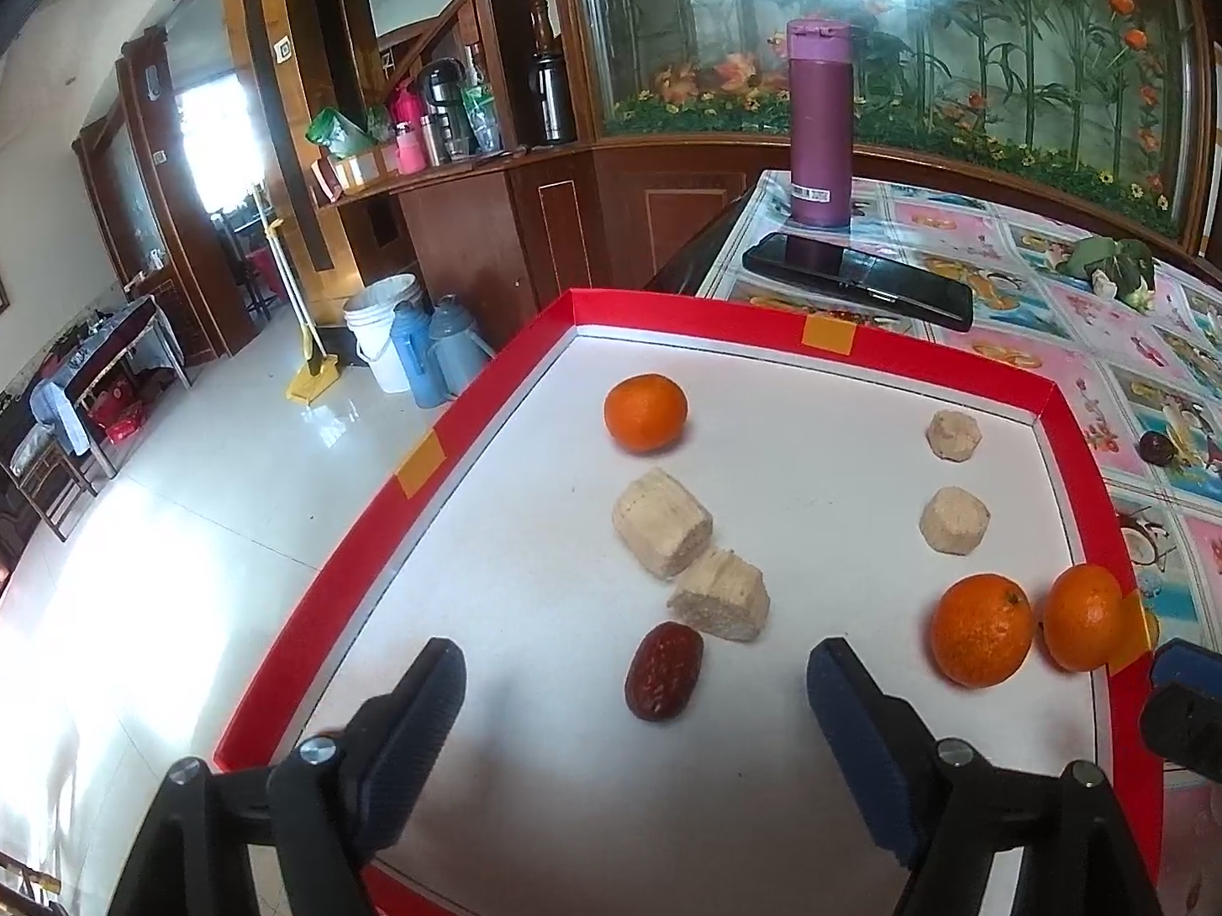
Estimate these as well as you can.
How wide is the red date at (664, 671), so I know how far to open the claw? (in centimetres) Somewhere near 1.8 centimetres.
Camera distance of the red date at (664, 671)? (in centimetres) Looks like 12.3 centimetres.
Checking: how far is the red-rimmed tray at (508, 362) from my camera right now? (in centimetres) 21.7 centimetres or so.
